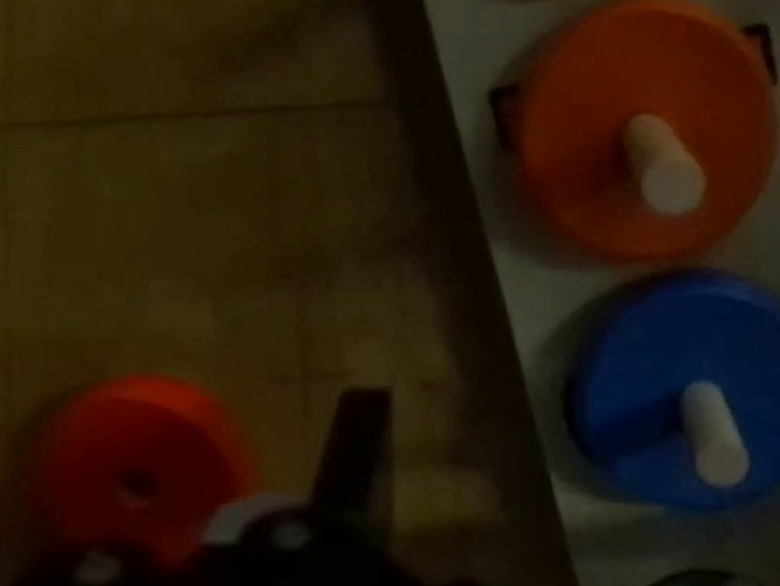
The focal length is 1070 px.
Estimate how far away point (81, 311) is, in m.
0.187
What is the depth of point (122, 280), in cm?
18.5
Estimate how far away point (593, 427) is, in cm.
16.1
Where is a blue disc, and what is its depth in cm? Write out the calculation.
Position in the image: (638, 374)
Endpoints: (660, 504), (736, 277)
Size in pixels = sqrt((736 - 660)^2 + (504 - 277)^2) = 239 px
True size ≈ 3.7 cm
Distance = focal length * true size / size in pixels = 1070 * 3.7 / 239 = 16.6 cm
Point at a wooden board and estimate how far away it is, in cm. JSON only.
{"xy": [471, 37], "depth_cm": 15.4}
